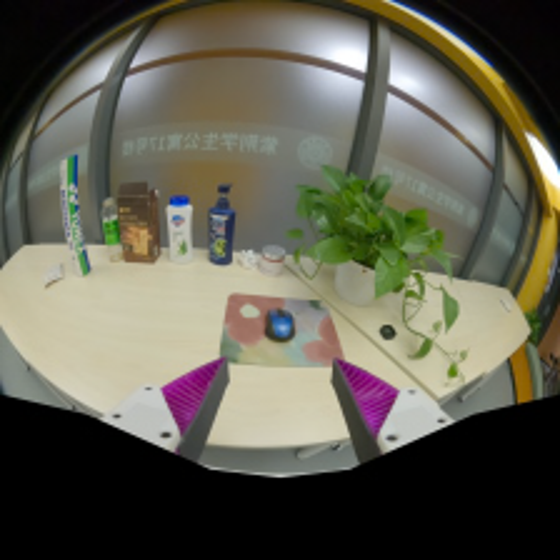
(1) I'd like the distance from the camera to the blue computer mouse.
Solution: Approximately 43.9 cm.
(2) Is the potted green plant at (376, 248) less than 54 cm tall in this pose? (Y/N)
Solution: Y.
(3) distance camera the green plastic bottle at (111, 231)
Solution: Approximately 51.1 cm.
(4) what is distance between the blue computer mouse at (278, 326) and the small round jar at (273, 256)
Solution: Approximately 24.1 cm.
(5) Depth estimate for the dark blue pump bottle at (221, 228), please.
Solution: Approximately 58.2 cm.
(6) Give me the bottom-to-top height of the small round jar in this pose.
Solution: Approximately 7.0 cm.
